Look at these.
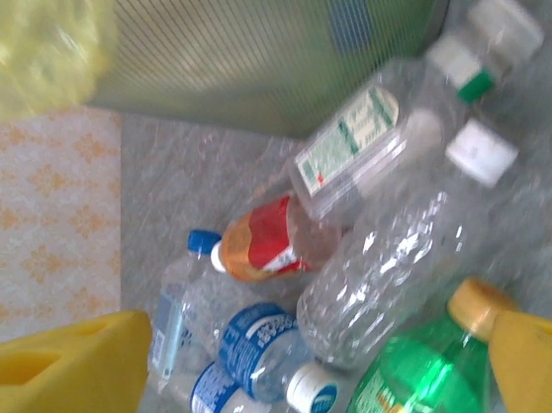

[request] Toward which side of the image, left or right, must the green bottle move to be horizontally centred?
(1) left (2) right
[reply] (1) left
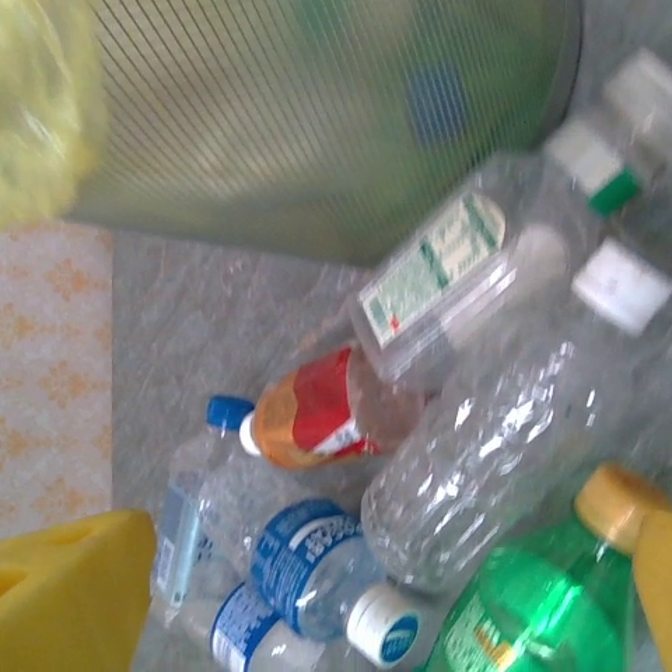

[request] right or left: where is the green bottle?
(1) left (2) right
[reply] (2) right
